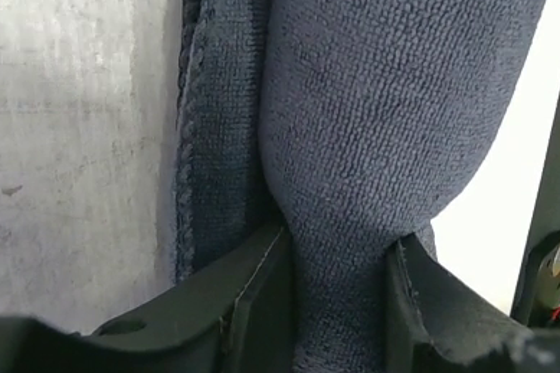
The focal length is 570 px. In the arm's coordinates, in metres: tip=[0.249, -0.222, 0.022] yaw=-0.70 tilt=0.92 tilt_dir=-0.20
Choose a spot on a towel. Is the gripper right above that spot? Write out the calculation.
Towel: pixel (357, 32)
Where the gripper would land: (295, 196)
Error right in the image ≈ -0.014 m (measured parallel to the ground, though from here the point appears right of the landing spot)
Error up in the image ≈ 0.057 m
Image right, in the arm's axes = (cos(yaw), sin(yaw)) = (cos(-0.70), sin(-0.70)) = (0.765, -0.644)
Image up, in the arm's axes = (-sin(yaw), cos(yaw)) = (0.644, 0.765)
Move = error right · image right + error up · image up = -0.014 · (0.765, -0.644) + 0.057 · (0.644, 0.765) = (0.026, 0.053) m
New position = tip + move = (0.249, -0.222) + (0.026, 0.053) = (0.275, -0.169) m
Length of the move = √(0.026² + 0.053²) = 0.059 m
Lined up (within 0.02 m)? 0.059 ≥ 0.02, so no
